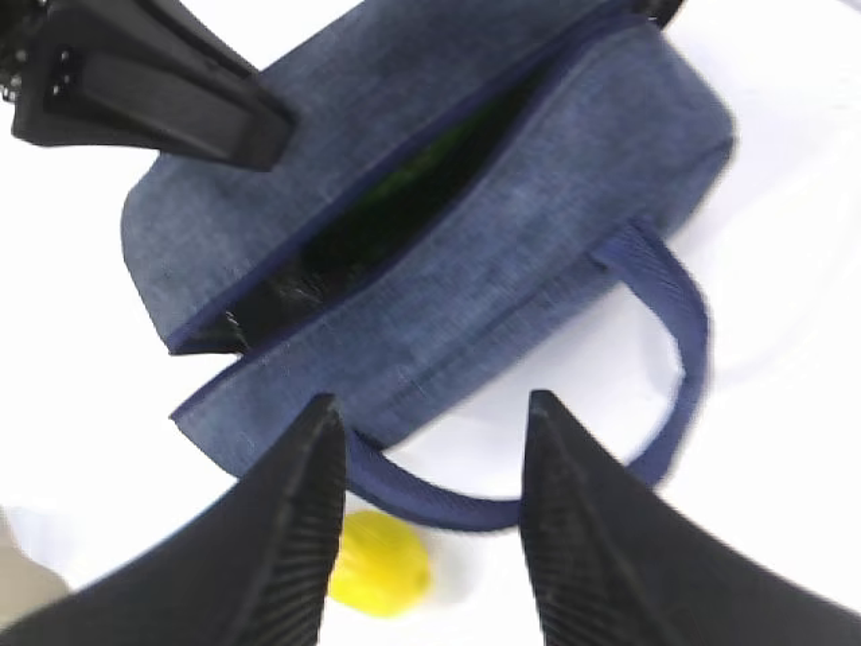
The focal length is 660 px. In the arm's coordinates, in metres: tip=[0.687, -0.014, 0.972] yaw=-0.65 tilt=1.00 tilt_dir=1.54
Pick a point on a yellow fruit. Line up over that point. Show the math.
Yellow fruit: pixel (381, 578)
Going straight down, the gripper lands at: (757, 479)
Gap right in the image ≈ -0.155 m
Gap up in the image ≈ -0.037 m
Image right, in the arm's axes = (cos(yaw), sin(yaw)) = (cos(-0.65), sin(-0.65)) = (0.796, -0.605)
Image up, in the arm's axes = (-sin(yaw), cos(yaw)) = (0.605, 0.796)
Move = gap right × image right + gap up × image up = -0.155 × (0.796, -0.605) + (-0.037) × (0.605, 0.796) = (-0.146, 0.064) m
Target = tip + move = (0.687, -0.014) + (-0.146, 0.064) = (0.541, 0.050) m
Distance to move = √((-0.146)² + 0.064²) = 0.159 m
Lined up before the move (within 0.02 m)? 0.159 ≥ 0.02, so no
